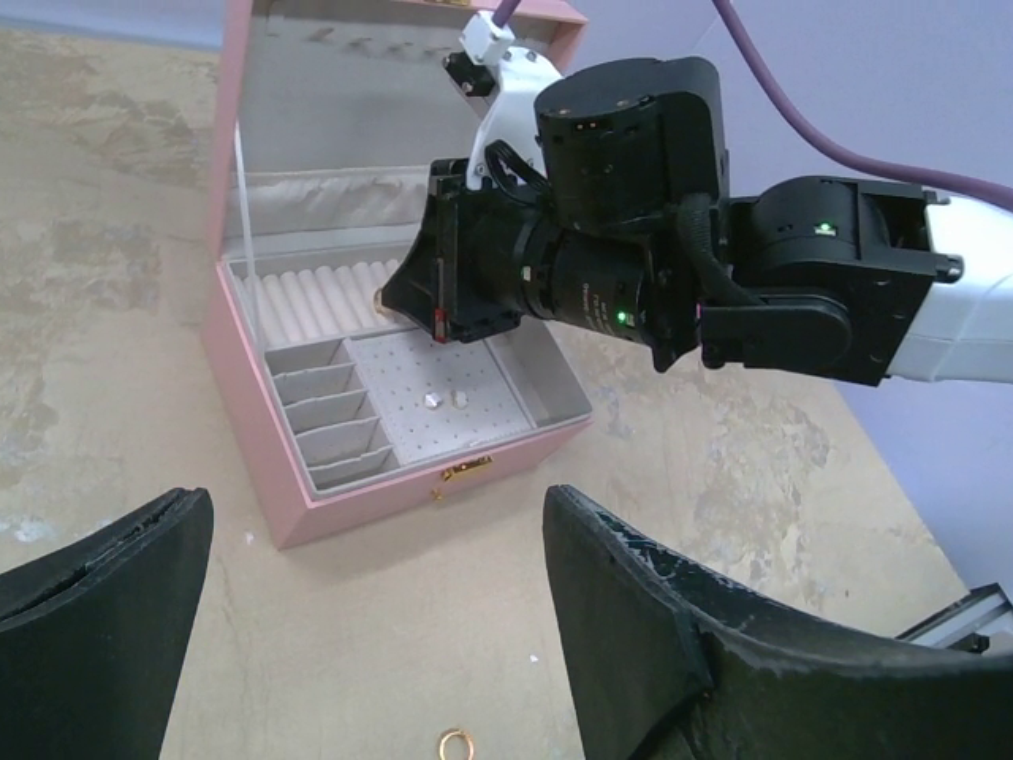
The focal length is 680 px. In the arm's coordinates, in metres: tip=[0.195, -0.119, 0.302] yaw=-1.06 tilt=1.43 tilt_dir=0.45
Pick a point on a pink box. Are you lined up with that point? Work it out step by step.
Pink box: pixel (342, 110)
Going straight down, the gripper lands at: (201, 705)
Error right in the picture ≈ 0.011 m
Error up in the picture ≈ 0.307 m
Picture right, in the arm's axes = (cos(yaw), sin(yaw)) = (cos(-1.06), sin(-1.06)) = (0.489, -0.872)
Picture up, in the arm's axes = (-sin(yaw), cos(yaw)) = (0.872, 0.489)
Move = error right · picture right + error up · picture up = 0.011 · (0.489, -0.872) + 0.307 · (0.872, 0.489) = (0.273, 0.141) m
Goal = tip + move = (0.195, -0.119) + (0.273, 0.141) = (0.468, 0.022) m
Distance to move = √(0.273² + 0.141²) = 0.307 m
Lined up (within 0.02 m)? 0.307 ≥ 0.02, so no
